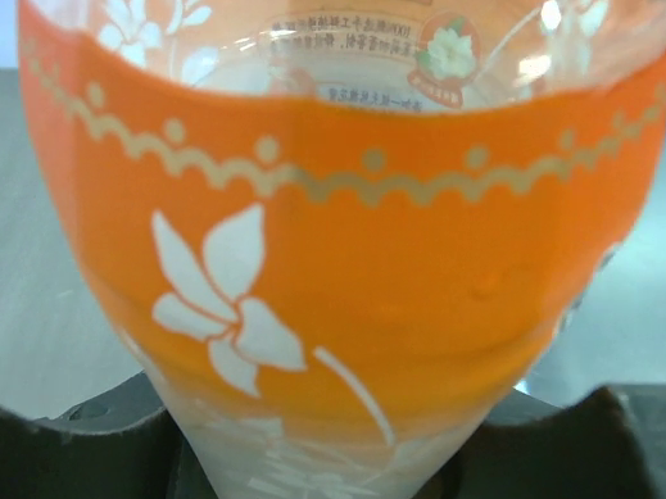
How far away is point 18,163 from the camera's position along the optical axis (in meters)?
0.58

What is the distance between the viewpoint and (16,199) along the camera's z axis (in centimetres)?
54.3

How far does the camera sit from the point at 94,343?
0.44m

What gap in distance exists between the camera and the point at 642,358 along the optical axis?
18.35 inches

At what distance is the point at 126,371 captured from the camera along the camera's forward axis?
1.392 ft

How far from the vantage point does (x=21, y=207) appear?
1.757 feet

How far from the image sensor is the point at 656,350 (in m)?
0.47

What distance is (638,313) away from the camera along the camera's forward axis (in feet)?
1.63
